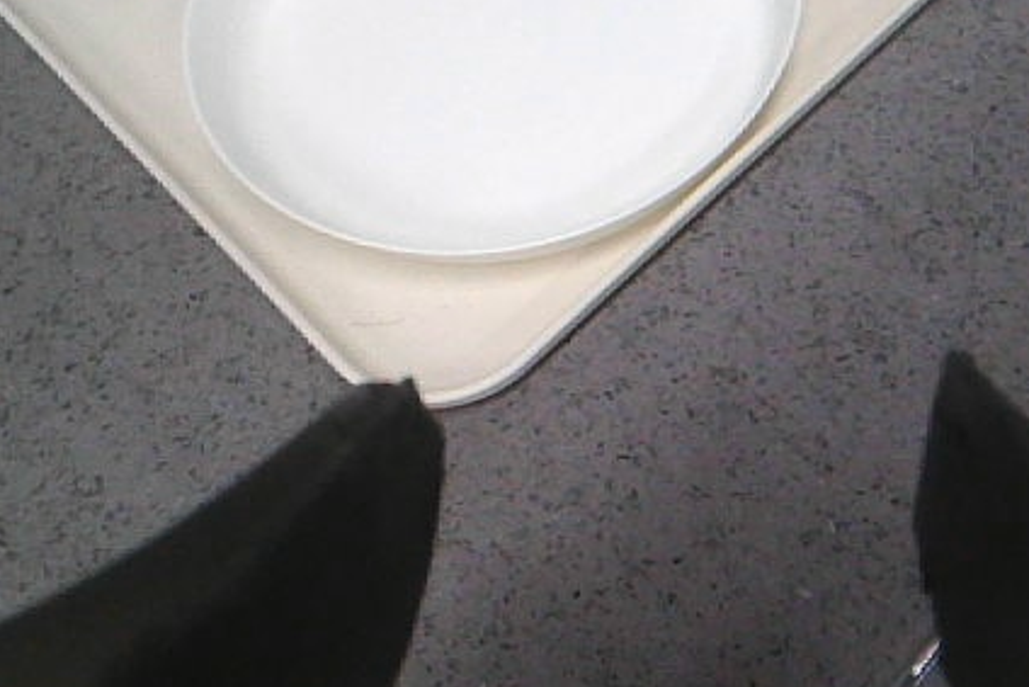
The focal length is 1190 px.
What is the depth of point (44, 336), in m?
0.327
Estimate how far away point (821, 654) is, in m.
0.270
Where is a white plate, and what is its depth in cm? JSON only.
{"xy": [501, 8], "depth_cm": 37.2}
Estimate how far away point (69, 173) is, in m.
0.356
